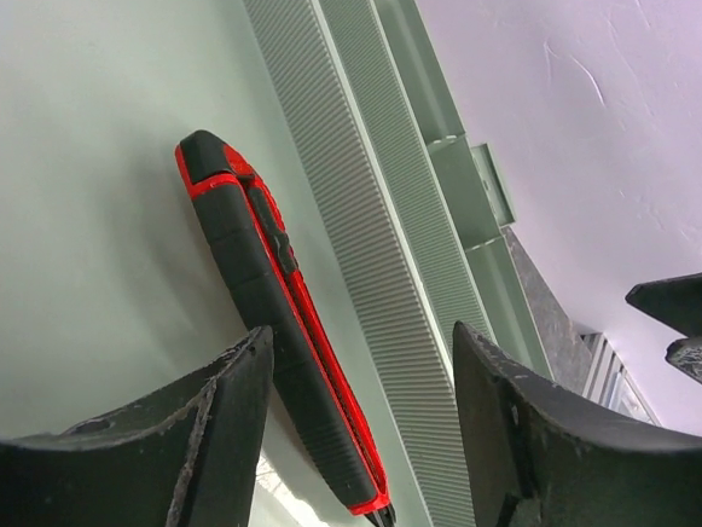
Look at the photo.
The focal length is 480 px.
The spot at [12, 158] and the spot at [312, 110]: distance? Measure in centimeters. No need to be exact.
about 10 cm
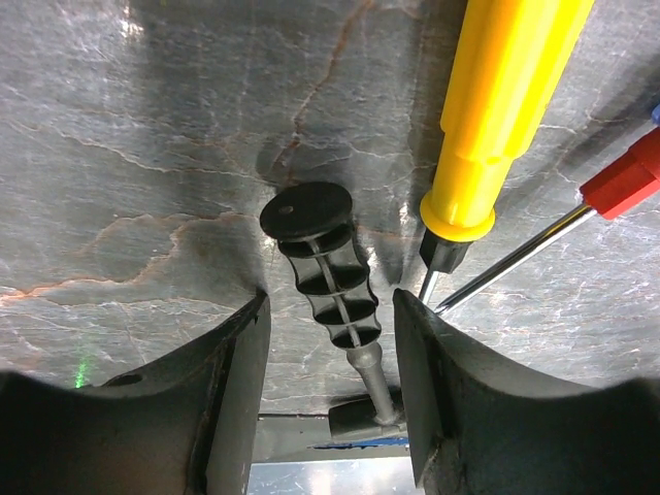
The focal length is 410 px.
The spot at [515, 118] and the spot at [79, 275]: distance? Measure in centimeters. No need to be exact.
about 13 cm
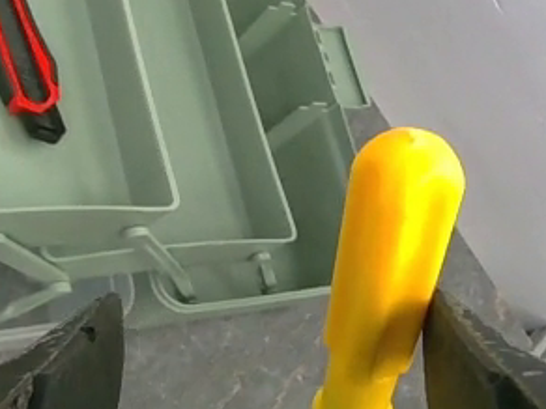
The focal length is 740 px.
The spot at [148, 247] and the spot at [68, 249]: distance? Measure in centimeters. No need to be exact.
about 4 cm
